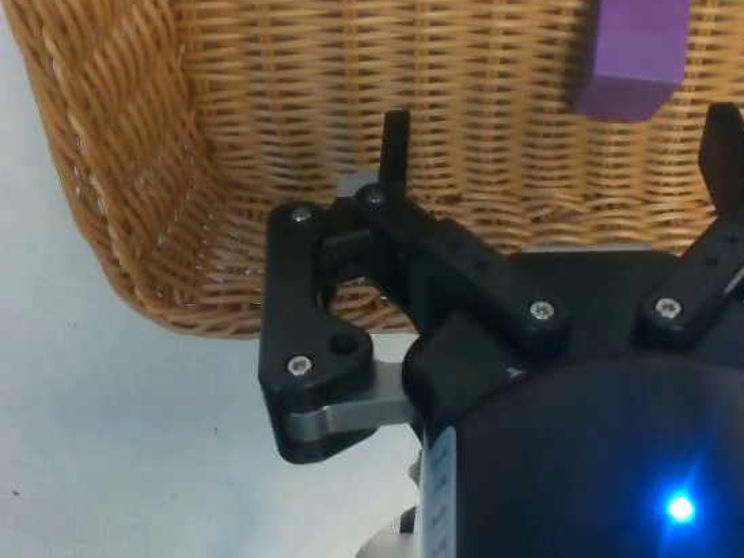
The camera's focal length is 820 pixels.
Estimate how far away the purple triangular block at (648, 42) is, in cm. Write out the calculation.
Actual span ≈ 3.3 cm
Endpoints: (591, 30), (685, 50)
Apparent span = √((685 − 591)² + (50 − 30)²) = 96 px
Depth = focal length × actual span / apparent span = 820 × 3.3 / 96 = 28.2 cm
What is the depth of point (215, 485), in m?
0.471
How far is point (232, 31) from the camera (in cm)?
29.3
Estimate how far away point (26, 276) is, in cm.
37.5
